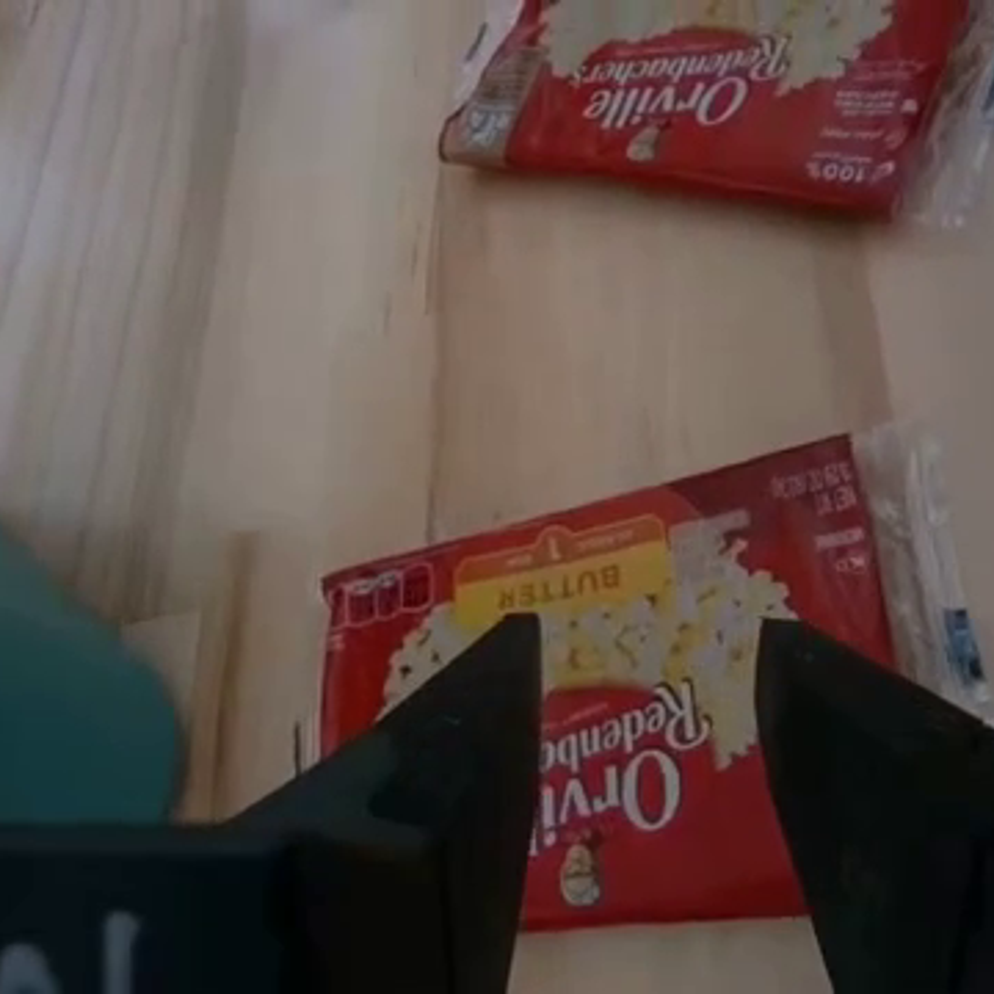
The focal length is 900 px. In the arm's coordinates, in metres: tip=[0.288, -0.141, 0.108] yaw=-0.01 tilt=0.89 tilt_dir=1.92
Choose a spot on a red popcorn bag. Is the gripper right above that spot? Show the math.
Red popcorn bag: pixel (807, 100)
Going straight down, the gripper lands at: (814, 792)
Error right in the picture ~ 0.024 m
Error up in the picture ~ 0.178 m
Picture right, in the arm's axes = (cos(yaw), sin(yaw)) = (cos(-0.01), sin(-0.01)) = (1.000, -0.010)
Picture up, in the arm's axes = (-sin(yaw), cos(yaw)) = (0.010, 1.000)
Move = error right * picture right + error up * picture up = 0.024 * (1.000, -0.010) + 0.178 * (0.010, 1.000) = (0.026, 0.178) m
Goal = tip + move = (0.288, -0.141) + (0.026, 0.178) = (0.314, 0.037) m
Distance to move = sqrt(0.026**2 + 0.178**2) = 0.180 m
Lined up (within 0.02 m)? 0.180 >= 0.02, so no
